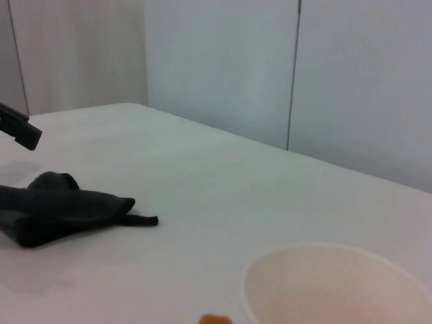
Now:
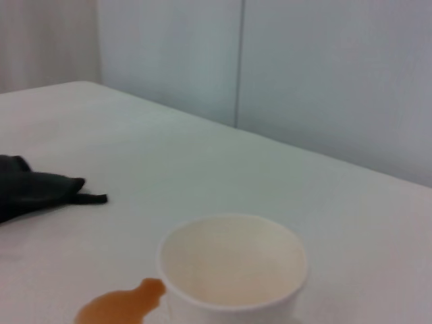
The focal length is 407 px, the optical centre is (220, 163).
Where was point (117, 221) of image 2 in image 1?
[170, 246]
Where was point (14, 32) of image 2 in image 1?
[63, 58]
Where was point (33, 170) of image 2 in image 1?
[81, 188]
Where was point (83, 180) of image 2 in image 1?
[133, 200]
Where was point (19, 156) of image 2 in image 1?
[66, 174]
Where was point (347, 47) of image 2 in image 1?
[421, 63]
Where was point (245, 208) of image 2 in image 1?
[311, 237]
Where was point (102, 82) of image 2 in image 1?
[148, 104]
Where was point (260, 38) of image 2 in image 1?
[318, 56]
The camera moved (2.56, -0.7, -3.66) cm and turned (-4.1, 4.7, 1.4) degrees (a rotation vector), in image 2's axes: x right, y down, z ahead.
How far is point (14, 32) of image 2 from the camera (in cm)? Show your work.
In image 1: (63, 58)
Lens distortion: small
Without the rotation = (63, 58) rotated by (4.1, -4.7, -1.4) degrees = (16, 26)
Shift in y = 26 - 32 = -6 px, too small to triangulate
Estimated depth ≈ 140.5 cm
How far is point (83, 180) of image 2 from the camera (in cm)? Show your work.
In image 1: (133, 200)
Lens distortion: small
Without the rotation = (133, 200) rotated by (4.1, -4.7, -1.4) degrees = (98, 174)
Shift in x = 98 - 83 = 15 px
Pixels from centre = 98 - 220 = -122 px
Depth = (focal length · move right - pixels from centre · move ahead) / shift = (407 · 2.56 - (-122) · (-3.66)) / 15 = (1041.92 - 446.52) / 15 = 595.4 / 15 = 39.7 cm
